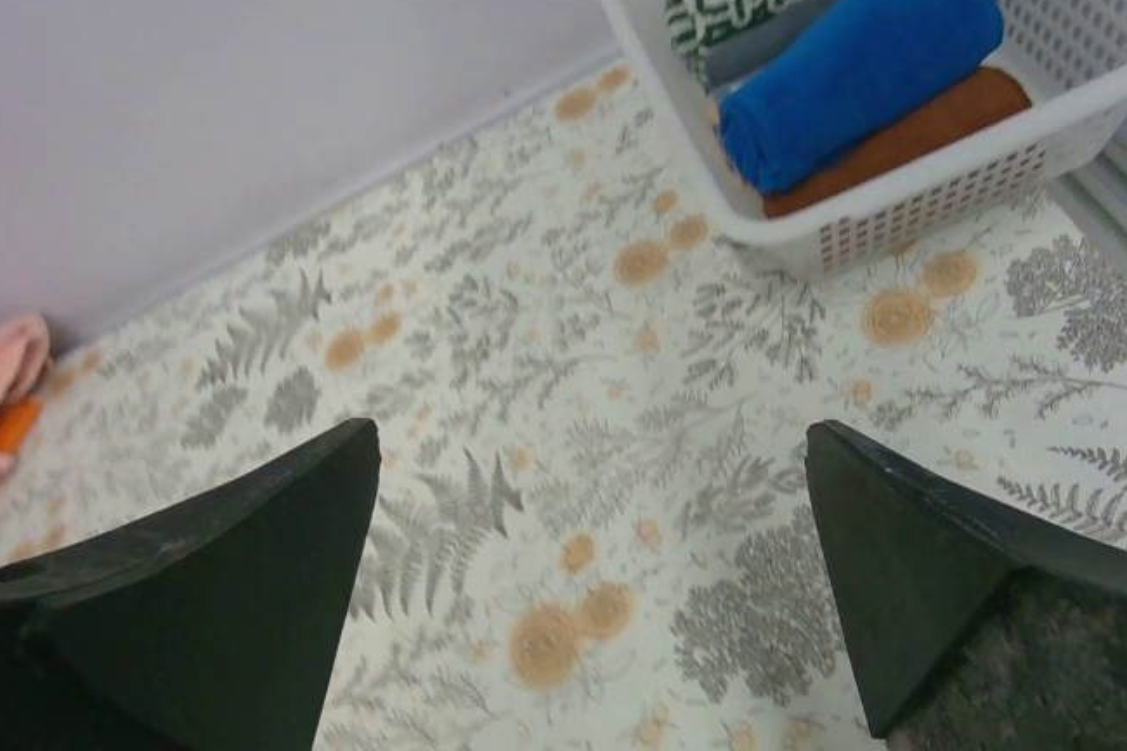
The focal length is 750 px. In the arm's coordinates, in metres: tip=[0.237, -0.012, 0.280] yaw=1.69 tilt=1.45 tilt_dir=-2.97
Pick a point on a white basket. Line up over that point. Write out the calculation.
White basket: pixel (1115, 6)
Where the gripper would land: (824, 658)
Gap right in the image ≈ 0.212 m
Gap up in the image ≈ 0.303 m
Image right, in the arm's axes = (cos(yaw), sin(yaw)) = (cos(1.69), sin(1.69)) = (-0.119, 0.993)
Image up, in the arm's axes = (-sin(yaw), cos(yaw)) = (-0.993, -0.119)
Move = gap right × image right + gap up × image up = 0.212 × (-0.119, 0.993) + 0.303 × (-0.993, -0.119) = (-0.326, 0.174) m
Target = tip + move = (0.237, -0.012) + (-0.326, 0.174) = (-0.089, 0.162) m
Distance to move = √((-0.326)² + 0.174²) = 0.370 m
Lined up to begin with (within 0.02 m)? 0.370 ≥ 0.02, so no
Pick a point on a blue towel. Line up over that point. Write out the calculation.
Blue towel: pixel (907, 35)
Where the gripper would land: (824, 658)
Gap right in the image ≈ 0.106 m
Gap up in the image ≈ 0.293 m
Image right, in the arm's axes = (cos(yaw), sin(yaw)) = (cos(1.69), sin(1.69)) = (-0.119, 0.993)
Image up, in the arm's axes = (-sin(yaw), cos(yaw)) = (-0.993, -0.119)
Move = gap right × image right + gap up × image up = 0.106 × (-0.119, 0.993) + 0.293 × (-0.993, -0.119) = (-0.304, 0.070) m
Target = tip + move = (0.237, -0.012) + (-0.304, 0.070) = (-0.067, 0.058) m
Distance to move = √((-0.304)² + 0.070²) = 0.312 m
Lined up to begin with (within 0.02 m)? 0.312 ≥ 0.02, so no
